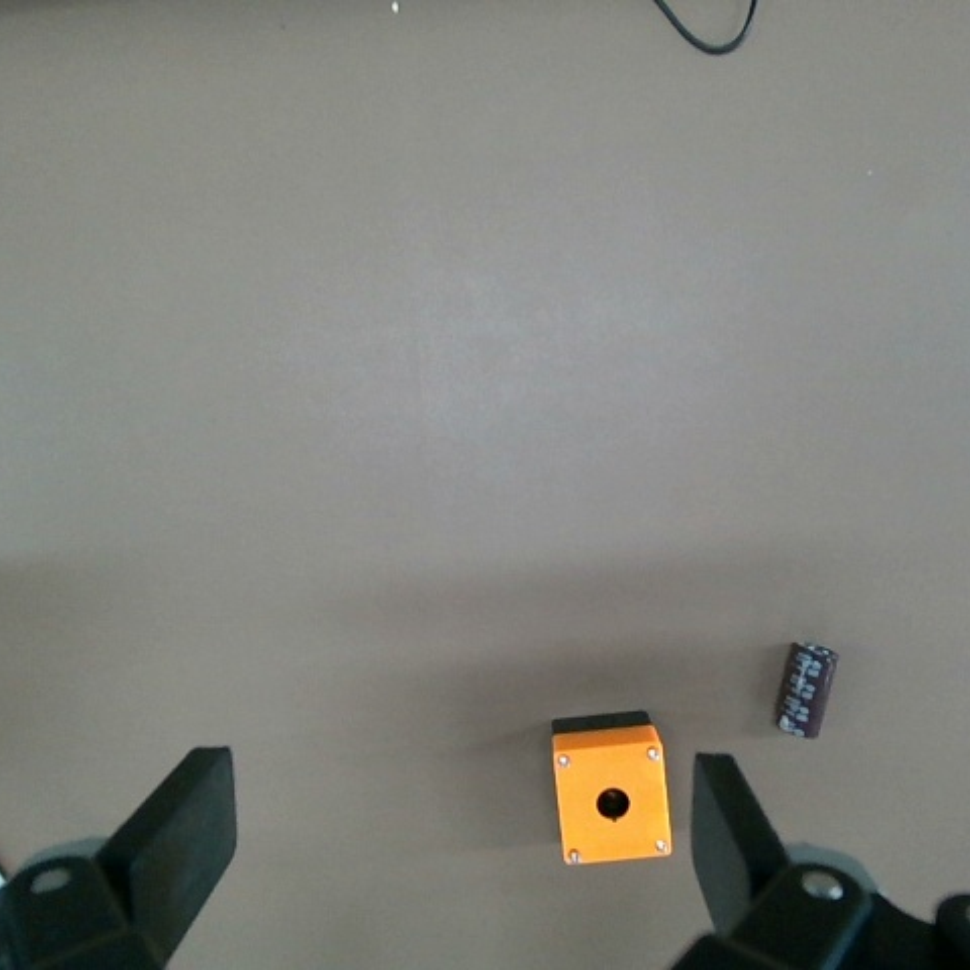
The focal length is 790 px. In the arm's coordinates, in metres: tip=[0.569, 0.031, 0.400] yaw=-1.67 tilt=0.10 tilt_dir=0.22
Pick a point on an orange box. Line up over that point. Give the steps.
Orange box: at (609, 756)
Spot straight below the gripper: (520, 557)
Gap right in the picture ≈ 0.058 m
Gap up in the picture ≈ -0.127 m
Picture right, in the arm's axes = (cos(yaw), sin(yaw)) = (cos(-1.67), sin(-1.67)) = (-0.099, -0.995)
Picture up, in the arm's axes = (-sin(yaw), cos(yaw)) = (0.995, -0.099)
Move = gap right × picture right + gap up × picture up = 0.058 × (-0.099, -0.995) + (-0.127) × (0.995, -0.099) = (-0.132, -0.045) m
Goal = tip + move = (0.569, 0.031) + (-0.132, -0.045) = (0.437, -0.014) m
Distance to move = √((-0.132)² + (-0.045)²) = 0.139 m
Lined up before moving (within 0.02 m)? 0.139 ≥ 0.02, so no
